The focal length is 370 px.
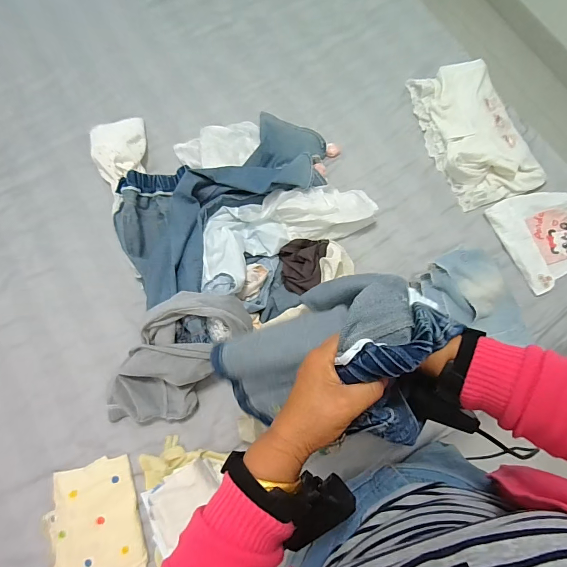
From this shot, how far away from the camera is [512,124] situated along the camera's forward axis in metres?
0.90

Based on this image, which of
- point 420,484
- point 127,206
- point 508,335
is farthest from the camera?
point 127,206

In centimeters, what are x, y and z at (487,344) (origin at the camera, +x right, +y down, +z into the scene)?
(19.3, 5.8, 33.3)

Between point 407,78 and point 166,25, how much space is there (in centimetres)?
66.8

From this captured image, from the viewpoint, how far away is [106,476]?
692mm

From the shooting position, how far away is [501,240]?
32.53 inches

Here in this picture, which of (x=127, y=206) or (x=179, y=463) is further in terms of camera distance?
(x=127, y=206)

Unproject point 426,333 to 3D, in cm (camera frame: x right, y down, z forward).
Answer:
(12.0, 4.2, 29.8)

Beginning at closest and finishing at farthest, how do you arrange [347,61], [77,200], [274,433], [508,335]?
[274,433]
[508,335]
[77,200]
[347,61]

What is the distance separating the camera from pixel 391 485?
0.39 m

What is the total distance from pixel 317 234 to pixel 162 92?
22.11 inches

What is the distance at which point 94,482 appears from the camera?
0.69 metres

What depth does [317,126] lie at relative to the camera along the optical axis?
0.95 meters

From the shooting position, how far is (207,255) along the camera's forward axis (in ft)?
2.39

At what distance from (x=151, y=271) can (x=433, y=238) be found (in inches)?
24.90

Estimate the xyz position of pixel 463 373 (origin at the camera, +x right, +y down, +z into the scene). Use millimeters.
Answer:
(168, 85, 328)

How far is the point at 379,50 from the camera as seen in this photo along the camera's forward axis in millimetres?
1018

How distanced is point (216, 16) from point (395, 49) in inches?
19.86

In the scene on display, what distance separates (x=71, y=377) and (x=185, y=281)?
1.065 ft

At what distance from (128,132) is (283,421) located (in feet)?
2.85

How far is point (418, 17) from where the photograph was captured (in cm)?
106.6

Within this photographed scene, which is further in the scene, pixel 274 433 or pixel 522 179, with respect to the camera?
pixel 522 179

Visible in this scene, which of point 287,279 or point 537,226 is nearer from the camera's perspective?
point 287,279
